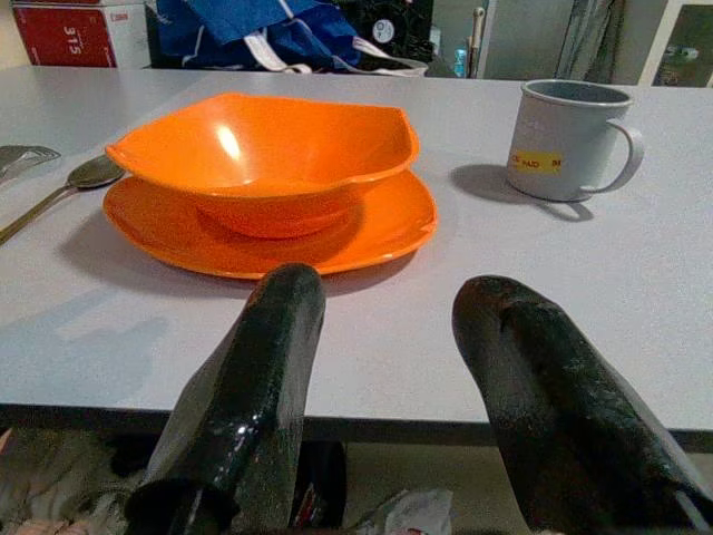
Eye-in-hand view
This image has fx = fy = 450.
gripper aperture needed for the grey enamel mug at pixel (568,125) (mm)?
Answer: around 90 mm
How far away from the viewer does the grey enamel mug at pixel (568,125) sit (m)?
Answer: around 0.319 m
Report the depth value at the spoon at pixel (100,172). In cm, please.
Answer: around 36.3 cm
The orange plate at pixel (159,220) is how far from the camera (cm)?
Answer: around 28.7 cm
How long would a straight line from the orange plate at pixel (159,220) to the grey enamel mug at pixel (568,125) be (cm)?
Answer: around 28.7 cm
